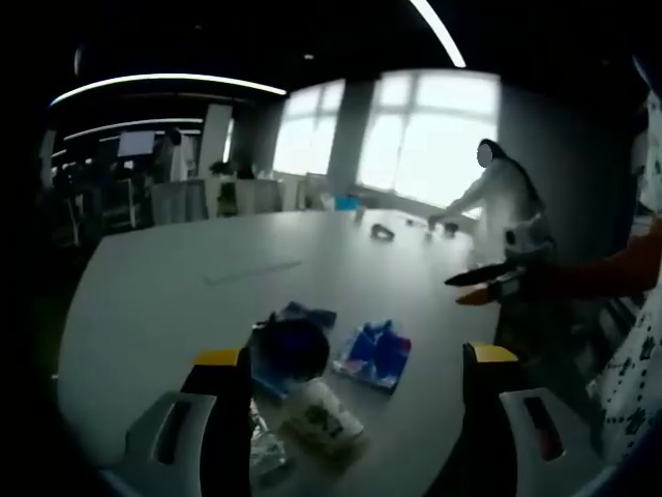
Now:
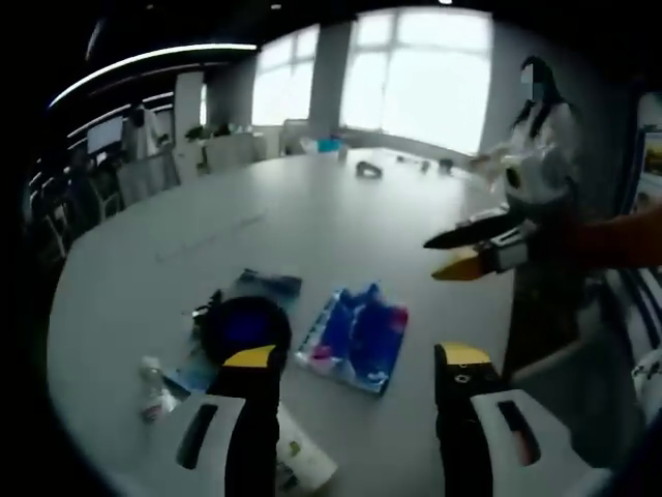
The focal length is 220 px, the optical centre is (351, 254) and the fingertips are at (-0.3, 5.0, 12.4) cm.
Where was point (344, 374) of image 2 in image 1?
[367, 376]
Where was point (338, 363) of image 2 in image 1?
[364, 366]
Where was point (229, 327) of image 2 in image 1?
[282, 339]
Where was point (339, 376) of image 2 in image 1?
[363, 377]
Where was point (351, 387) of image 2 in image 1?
[371, 385]
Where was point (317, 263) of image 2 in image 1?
[346, 303]
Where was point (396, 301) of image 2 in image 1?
[403, 335]
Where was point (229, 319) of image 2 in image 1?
[282, 334]
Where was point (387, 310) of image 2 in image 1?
[397, 339]
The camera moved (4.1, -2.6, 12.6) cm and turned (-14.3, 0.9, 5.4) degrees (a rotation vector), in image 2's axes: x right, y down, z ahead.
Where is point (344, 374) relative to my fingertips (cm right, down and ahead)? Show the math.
In image 1: (367, 376)
Lens distortion: large, but it mostly cancels out here
With the camera's turn undone = (367, 376) rotated by (14.3, -0.9, -5.4) degrees = (370, 310)
Shift in y = 310 − 374 = -64 px
Pixels from centre = 310 − 254 = 56 px
Depth = (focal length × move down − pixels from centre × move ahead) ÷ shift = (220 × (-2.6) − 56 × 12.6) ÷ (-64) = (-572 − 705.6) ÷ (-64) = -1277.6 ÷ (-64) = 20.0 cm
Right of the camera ≈ -0.6 cm
Down from the camera ≈ 12.1 cm
Offset = (right, down, depth) − fingertips = (-0.6, 12.1, 20.0) − (-0.3, 5.0, 12.4) = (-0.3, 7.1, 7.6) cm
Is that point where the fingertips would close? no
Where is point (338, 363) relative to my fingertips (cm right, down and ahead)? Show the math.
In image 1: (364, 366)
Lens distortion: small
With the camera's turn undone = (364, 366) rotated by (14.3, -0.9, -5.4) degrees = (367, 302)
Shift in y = 302 − 363 = -61 px
Pixels from centre = 302 − 254 = 48 px
Depth = (focal length × move down − pixels from centre × move ahead) ÷ shift = (220 × (-2.6) − 48 × 12.6) ÷ (-61) = (-572 − 604.8) ÷ (-61) = -1176.8 ÷ (-61) = 19.3 cm
Right of the camera ≈ -1.2 cm
Down from the camera ≈ 10.5 cm
Offset = (right, down, depth) − fingertips = (-1.2, 10.5, 19.3) − (-0.3, 5.0, 12.4) = (-0.9, 5.5, 6.9) cm
Is that point where the fingertips would close? no
